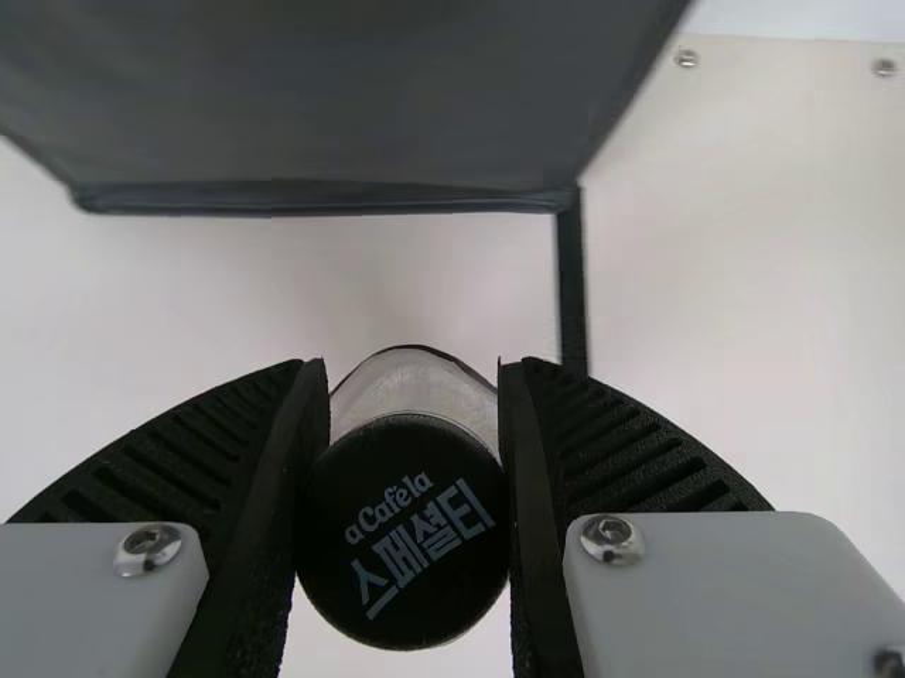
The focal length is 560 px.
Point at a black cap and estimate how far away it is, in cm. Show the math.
Pixel: (403, 504)
Edge pixels: (401, 414), (401, 649)
Size in pixels = 649 − 414 = 235 px
True size ≈ 3.8 cm
Depth = focal length × true size ÷ size in pixels = 560 × 3.8 ÷ 235 = 9.1 cm
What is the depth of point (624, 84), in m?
0.225
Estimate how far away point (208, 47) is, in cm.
18.3
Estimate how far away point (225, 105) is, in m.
0.220
